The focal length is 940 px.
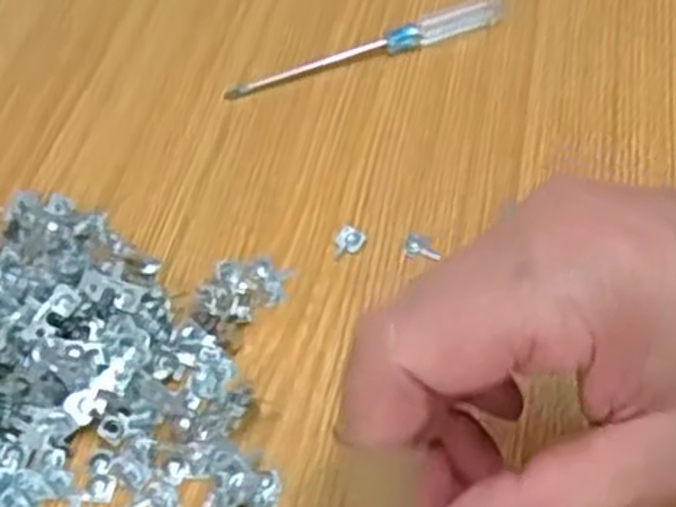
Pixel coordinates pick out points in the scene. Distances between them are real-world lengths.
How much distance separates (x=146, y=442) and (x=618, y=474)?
153 millimetres

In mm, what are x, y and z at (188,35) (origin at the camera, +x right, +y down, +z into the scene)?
(-66, -96, 421)

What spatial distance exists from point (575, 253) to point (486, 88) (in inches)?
8.23

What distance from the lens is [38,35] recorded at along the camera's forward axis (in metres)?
0.422

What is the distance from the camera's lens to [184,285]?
1.106 feet

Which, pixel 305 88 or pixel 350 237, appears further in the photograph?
pixel 305 88

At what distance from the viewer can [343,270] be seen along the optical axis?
0.330 m

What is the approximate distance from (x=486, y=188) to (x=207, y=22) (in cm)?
15.8

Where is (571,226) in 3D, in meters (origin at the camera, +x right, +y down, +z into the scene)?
(0.048, -0.006, 0.191)

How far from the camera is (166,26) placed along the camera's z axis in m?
0.425

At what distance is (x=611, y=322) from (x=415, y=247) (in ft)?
0.505

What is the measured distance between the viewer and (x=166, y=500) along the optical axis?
285mm

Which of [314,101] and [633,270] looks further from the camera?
[314,101]

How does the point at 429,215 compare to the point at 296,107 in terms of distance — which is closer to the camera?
the point at 429,215

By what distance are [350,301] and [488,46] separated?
144mm

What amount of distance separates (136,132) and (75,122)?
0.025 m

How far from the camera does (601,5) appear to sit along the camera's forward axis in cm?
40.8

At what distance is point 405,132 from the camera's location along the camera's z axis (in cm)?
36.9

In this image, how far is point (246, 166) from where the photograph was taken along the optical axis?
0.366 m

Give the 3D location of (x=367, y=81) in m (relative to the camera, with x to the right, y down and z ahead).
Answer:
(0.012, -0.071, 0.388)

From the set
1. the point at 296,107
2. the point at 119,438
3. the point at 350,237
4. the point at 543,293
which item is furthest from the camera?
the point at 296,107

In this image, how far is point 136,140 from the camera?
0.383 meters

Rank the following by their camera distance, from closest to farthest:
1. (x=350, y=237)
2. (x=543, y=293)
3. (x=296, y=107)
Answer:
(x=543, y=293), (x=350, y=237), (x=296, y=107)
